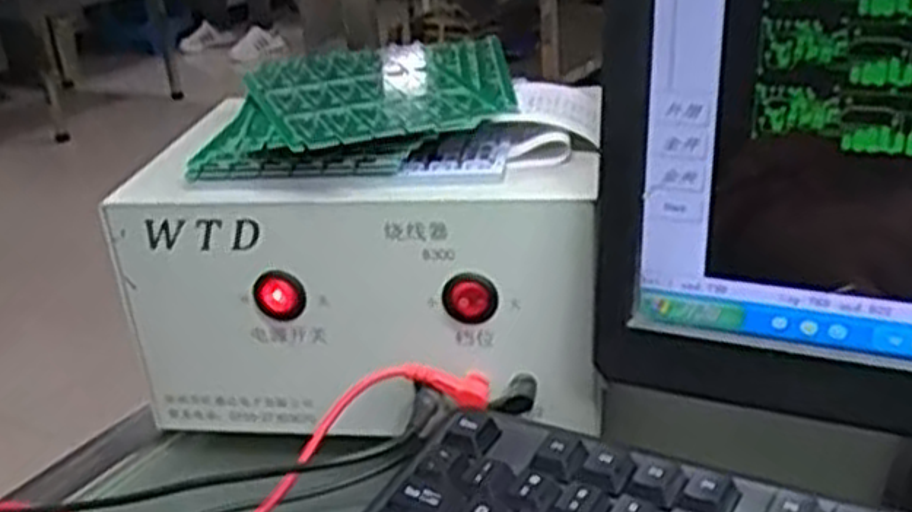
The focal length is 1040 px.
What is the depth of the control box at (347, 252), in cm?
46.8
